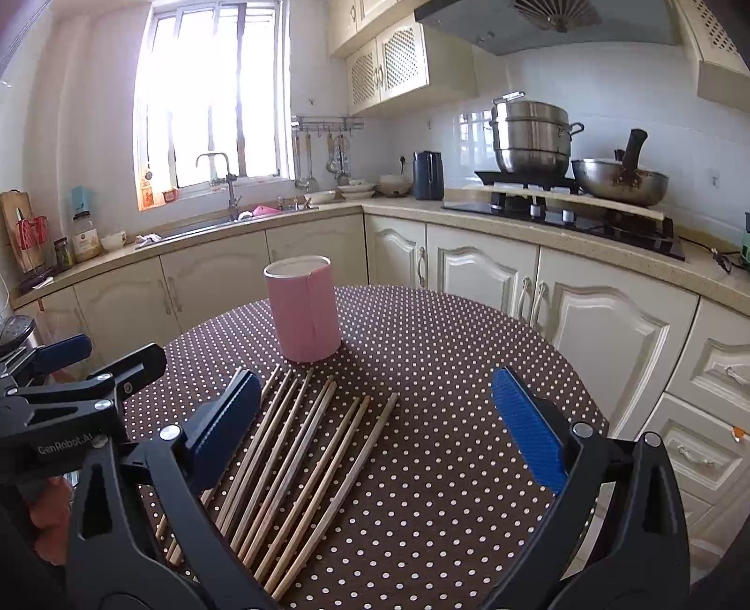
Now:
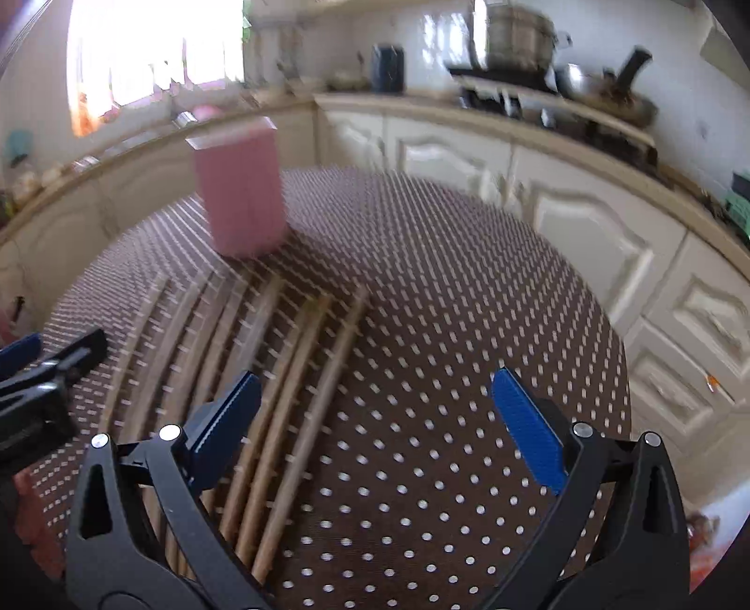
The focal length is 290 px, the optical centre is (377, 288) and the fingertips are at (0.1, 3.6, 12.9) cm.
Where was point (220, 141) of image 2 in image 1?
[287, 272]
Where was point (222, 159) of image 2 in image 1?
[290, 286]
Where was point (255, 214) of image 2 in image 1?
[315, 332]
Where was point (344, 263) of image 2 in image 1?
[382, 372]
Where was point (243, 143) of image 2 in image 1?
[307, 276]
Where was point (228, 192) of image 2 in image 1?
[295, 314]
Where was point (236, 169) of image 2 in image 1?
[302, 299]
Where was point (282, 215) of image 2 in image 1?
[336, 333]
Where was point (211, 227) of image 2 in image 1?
[278, 334]
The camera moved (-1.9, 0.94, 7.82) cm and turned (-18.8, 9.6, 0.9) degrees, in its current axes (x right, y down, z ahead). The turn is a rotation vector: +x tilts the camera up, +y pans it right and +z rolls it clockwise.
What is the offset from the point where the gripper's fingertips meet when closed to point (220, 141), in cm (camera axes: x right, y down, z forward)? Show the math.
Match in image 1: (287, 272)
Lens distortion: too large to triangulate
Estimated depth ~ 18.0 cm
Right of the camera ~ -12.2 cm
Down from the camera ~ -11.5 cm
From the fingertips = (right, down, depth) - fingertips = (-12.2, -11.5, 18.0) - (0.1, 3.6, 12.9) = (-12.3, -15.1, 5.1) cm
Between the fingers? no
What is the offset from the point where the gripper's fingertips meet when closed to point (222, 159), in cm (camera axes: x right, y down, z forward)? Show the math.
Match in image 1: (290, 286)
Lens distortion: too large to triangulate
Estimated depth ~ 18.8 cm
Right of the camera ~ -12.1 cm
Down from the camera ~ -10.2 cm
From the fingertips = (right, down, depth) - fingertips = (-12.1, -10.2, 18.8) - (0.1, 3.6, 12.9) = (-12.2, -13.8, 5.9) cm
Between the fingers? no
